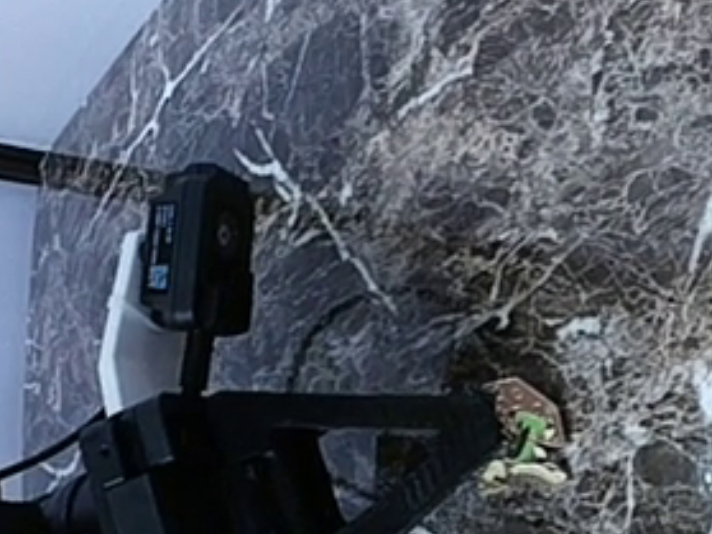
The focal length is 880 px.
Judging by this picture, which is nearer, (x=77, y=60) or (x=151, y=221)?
(x=151, y=221)

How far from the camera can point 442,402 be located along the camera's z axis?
0.778ft

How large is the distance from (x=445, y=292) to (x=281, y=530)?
0.313 ft

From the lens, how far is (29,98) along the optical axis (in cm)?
74.9

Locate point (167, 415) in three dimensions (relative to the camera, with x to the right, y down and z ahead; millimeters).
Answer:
(-52, 40, 233)

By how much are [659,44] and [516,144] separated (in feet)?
0.192

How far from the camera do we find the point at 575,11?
0.826 ft

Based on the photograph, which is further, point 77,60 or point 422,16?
point 77,60

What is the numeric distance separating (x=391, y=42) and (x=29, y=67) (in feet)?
1.524

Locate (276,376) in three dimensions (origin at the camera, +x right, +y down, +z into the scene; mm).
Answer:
(-34, 47, 372)

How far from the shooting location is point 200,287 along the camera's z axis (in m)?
0.268

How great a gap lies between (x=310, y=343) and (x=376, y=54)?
119mm

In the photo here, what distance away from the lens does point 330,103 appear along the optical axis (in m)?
0.367

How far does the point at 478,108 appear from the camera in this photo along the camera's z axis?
11.18 inches

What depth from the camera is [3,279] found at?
82.3 centimetres

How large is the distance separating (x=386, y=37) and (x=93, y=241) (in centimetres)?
37.4

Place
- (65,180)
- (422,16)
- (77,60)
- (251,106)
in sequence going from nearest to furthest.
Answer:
(422,16), (251,106), (77,60), (65,180)

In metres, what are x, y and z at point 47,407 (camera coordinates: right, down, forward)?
(-0.260, 0.115, 0.697)

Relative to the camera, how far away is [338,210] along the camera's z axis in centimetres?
35.0

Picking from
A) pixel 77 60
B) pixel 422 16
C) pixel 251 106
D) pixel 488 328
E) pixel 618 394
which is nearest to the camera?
pixel 618 394

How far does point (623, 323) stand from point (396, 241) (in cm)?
11.0

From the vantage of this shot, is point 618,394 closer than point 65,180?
Yes

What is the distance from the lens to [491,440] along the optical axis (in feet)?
0.770
